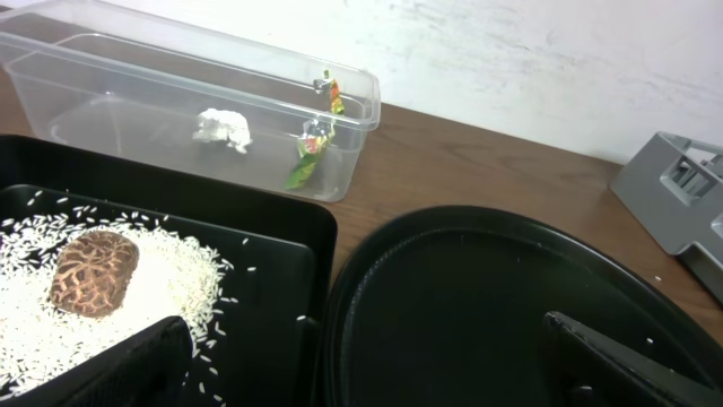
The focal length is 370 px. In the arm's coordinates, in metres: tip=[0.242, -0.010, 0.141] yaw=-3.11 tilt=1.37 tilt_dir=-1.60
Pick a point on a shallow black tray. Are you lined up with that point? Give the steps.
Shallow black tray: pixel (453, 282)
Spot straight below the gripper: below the picture
Error right in the picture ≈ 0.125 m
Error up in the picture ≈ 0.161 m
Picture right, in the arm's axes = (cos(yaw), sin(yaw)) = (cos(-3.11), sin(-3.11)) = (-1.000, -0.032)
Picture up, in the arm's axes = (-sin(yaw), cos(yaw)) = (0.032, -1.000)
Move = error right × picture right + error up × picture up = 0.125 × (-1.000, -0.032) + 0.161 × (0.032, -1.000) = (-0.120, -0.165) m
New position = tip + move = (0.242, -0.010) + (-0.120, -0.165) = (0.122, -0.175) m
Distance to move = √((-0.120)² + (-0.165)²) = 0.204 m
Lined up (within 0.02 m)? 0.204 ≥ 0.02, so no
